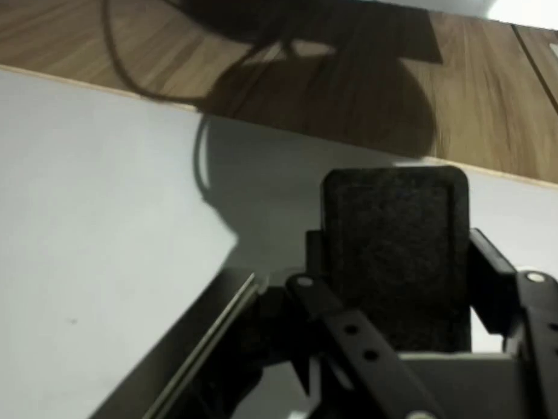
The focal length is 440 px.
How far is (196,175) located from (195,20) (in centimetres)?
42.3

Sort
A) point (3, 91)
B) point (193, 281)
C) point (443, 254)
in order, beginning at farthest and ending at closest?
point (3, 91), point (193, 281), point (443, 254)

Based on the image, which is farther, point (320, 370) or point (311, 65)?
point (311, 65)

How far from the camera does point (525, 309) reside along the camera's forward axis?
100 mm

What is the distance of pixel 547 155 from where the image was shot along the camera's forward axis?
1.741ft

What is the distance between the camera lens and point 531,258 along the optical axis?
1.287ft

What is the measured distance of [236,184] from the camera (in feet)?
1.425

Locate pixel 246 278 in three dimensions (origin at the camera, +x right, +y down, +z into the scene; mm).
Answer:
(-9, 19, 123)

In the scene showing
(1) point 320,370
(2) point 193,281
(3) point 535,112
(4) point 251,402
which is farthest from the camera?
(3) point 535,112

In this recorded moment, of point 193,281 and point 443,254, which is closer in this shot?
point 443,254

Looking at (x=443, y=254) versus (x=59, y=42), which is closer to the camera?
(x=443, y=254)

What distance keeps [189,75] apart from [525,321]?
569mm

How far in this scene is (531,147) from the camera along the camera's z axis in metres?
0.543

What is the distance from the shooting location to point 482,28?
903mm

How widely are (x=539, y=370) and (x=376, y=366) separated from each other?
0.029m

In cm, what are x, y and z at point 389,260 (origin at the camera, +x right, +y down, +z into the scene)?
(3.9, 1.8, 15.5)

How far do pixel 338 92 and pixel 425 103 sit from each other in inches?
4.93

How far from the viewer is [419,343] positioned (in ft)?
0.483

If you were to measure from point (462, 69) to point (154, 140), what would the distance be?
0.520 metres

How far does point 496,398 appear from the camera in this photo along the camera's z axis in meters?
0.081

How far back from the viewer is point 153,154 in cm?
45.9

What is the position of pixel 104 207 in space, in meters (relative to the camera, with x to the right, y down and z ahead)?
(-0.148, -0.001, 0.394)

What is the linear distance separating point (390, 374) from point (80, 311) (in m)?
0.284
